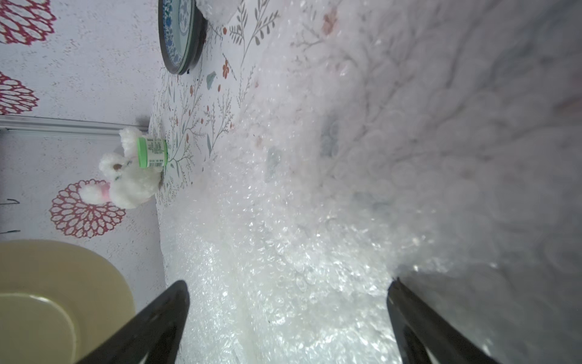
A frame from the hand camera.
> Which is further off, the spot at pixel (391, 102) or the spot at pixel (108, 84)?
the spot at pixel (108, 84)
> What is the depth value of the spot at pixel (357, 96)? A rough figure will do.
11 centimetres
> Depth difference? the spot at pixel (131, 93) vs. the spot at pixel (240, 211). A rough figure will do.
38 centimetres
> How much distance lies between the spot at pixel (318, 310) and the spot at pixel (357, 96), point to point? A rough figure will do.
13 centimetres
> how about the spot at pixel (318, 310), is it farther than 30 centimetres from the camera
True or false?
false
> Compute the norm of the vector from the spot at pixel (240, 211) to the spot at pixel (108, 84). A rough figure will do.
61 centimetres
